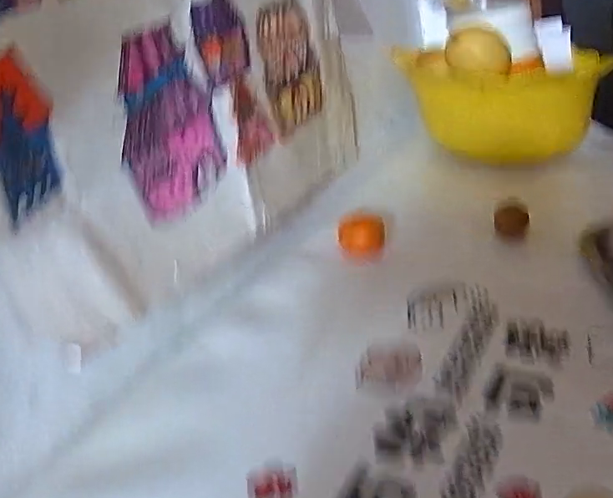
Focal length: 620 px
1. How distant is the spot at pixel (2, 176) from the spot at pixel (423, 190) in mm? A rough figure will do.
363 millimeters
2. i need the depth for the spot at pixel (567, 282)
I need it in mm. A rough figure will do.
381 millimeters
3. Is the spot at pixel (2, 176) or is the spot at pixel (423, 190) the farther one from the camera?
The spot at pixel (423, 190)
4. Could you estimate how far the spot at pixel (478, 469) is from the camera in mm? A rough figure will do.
252 millimeters
